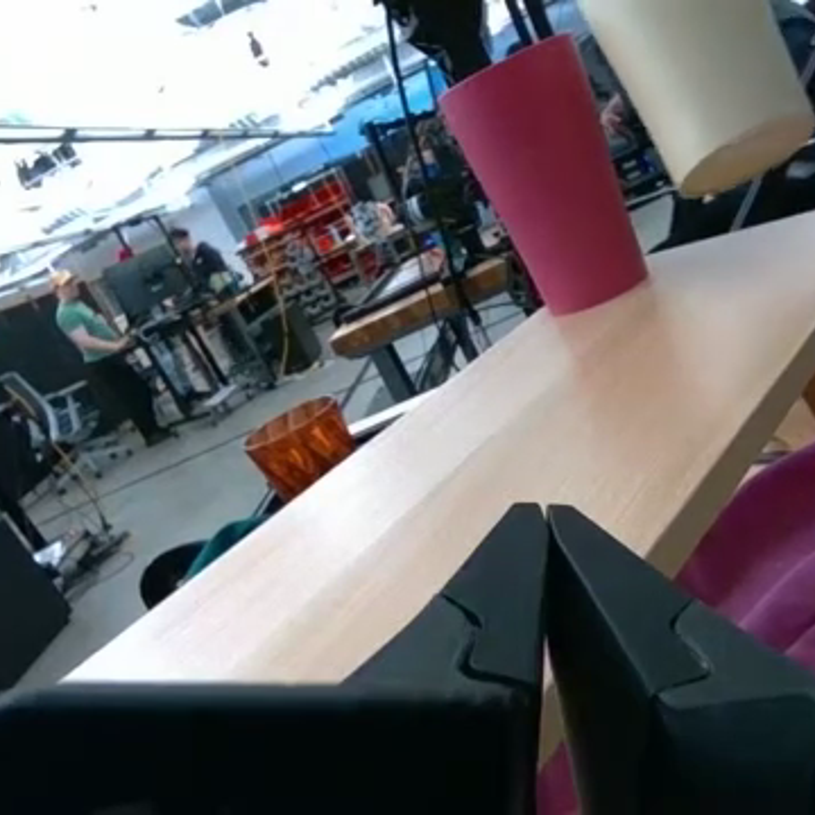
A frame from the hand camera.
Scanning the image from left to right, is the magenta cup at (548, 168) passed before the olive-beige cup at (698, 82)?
yes
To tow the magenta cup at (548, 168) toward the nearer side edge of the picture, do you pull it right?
yes
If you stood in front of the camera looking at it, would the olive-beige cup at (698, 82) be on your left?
yes
